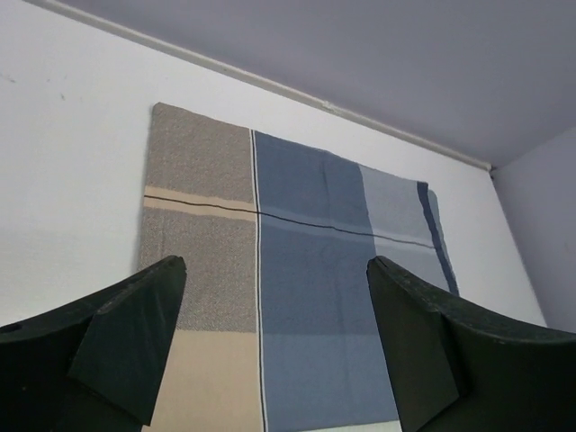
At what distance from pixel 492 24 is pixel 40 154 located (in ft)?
2.186

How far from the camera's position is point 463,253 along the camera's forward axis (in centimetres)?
69.0

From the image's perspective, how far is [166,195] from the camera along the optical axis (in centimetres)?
42.8

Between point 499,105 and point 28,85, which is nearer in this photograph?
point 28,85

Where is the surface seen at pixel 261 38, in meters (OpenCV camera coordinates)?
(-0.046, -0.291, 0.556)

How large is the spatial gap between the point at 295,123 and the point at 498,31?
36.1 cm

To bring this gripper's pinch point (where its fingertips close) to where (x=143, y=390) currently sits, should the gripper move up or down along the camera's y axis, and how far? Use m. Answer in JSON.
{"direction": "down", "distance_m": 0.036}

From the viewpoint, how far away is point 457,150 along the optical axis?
860 mm

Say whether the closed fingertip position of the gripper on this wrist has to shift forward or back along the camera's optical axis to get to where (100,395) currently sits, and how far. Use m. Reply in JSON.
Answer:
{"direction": "back", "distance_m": 0.066}

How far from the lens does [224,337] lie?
1.290 ft

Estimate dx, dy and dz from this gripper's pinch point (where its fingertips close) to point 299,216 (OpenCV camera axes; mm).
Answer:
(18, -23, 367)

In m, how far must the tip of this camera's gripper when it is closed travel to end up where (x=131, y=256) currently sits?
0.287

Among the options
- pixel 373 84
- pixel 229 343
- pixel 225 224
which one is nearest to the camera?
pixel 229 343

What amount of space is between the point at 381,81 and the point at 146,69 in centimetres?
40.6

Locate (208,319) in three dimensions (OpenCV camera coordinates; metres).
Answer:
(-0.092, 0.109, 0.392)

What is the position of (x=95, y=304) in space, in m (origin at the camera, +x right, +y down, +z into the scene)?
(-0.050, 0.022, 0.090)

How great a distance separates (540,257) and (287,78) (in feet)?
2.315

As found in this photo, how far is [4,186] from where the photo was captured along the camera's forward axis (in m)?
0.350

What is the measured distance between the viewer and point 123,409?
94 mm

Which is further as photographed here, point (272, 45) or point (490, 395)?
point (272, 45)

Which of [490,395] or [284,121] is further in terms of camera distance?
[284,121]

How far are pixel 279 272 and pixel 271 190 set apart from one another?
0.122 m

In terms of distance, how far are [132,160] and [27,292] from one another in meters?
0.183

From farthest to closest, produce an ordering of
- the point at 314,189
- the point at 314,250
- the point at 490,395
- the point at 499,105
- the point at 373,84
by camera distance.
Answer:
the point at 499,105 > the point at 373,84 > the point at 314,189 > the point at 314,250 > the point at 490,395

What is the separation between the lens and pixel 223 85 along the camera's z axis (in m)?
0.559

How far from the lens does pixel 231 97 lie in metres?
0.558

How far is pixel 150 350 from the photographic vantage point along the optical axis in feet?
0.368
